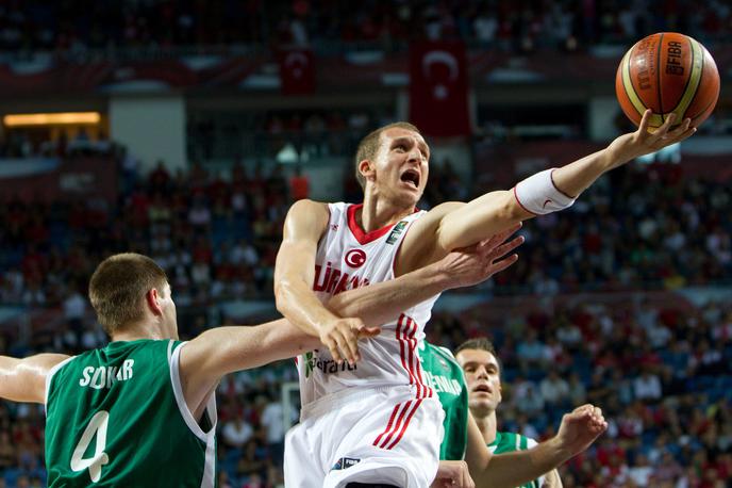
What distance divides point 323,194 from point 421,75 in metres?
3.73

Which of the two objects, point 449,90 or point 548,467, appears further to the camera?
point 449,90

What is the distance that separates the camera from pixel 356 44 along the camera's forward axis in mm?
57437

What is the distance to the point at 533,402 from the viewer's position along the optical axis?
119 ft

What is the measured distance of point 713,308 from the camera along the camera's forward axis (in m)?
42.1

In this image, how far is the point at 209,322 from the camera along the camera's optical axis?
37.7 meters

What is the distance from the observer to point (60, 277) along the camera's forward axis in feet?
144

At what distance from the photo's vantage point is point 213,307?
124 ft

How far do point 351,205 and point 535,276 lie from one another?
3397 cm

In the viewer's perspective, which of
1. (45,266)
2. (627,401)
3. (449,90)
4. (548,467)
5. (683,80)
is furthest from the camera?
(449,90)

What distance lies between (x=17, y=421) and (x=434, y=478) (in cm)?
2346

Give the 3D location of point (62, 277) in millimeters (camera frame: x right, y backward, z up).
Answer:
(-5841, -43937, -644)

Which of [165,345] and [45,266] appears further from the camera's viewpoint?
[45,266]

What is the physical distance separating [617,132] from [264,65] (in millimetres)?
9304

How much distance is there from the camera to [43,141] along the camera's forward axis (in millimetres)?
59812

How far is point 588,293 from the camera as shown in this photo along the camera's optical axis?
42062 millimetres

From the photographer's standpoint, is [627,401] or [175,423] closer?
[175,423]

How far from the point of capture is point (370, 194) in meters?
11.8

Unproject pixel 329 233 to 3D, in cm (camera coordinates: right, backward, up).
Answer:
(-18, -1143, 5)

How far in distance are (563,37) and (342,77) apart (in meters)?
6.03

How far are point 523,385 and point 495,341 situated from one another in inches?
129

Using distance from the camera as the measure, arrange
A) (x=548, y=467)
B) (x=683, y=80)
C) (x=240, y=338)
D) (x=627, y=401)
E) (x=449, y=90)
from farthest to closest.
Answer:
(x=449, y=90) → (x=627, y=401) → (x=548, y=467) → (x=683, y=80) → (x=240, y=338)

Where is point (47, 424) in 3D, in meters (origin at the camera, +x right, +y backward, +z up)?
(-1.30, -9.34, -0.74)
